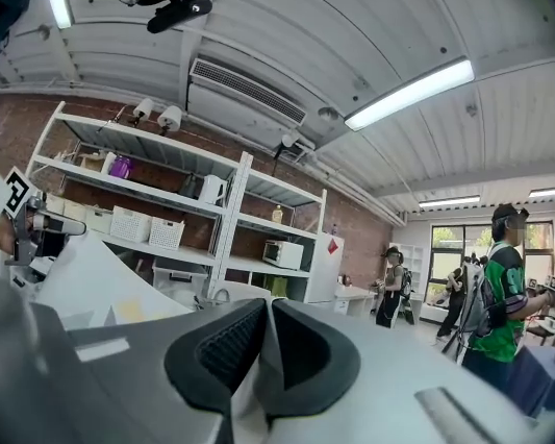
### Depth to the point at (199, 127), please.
1748 mm

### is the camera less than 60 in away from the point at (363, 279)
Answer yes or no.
No

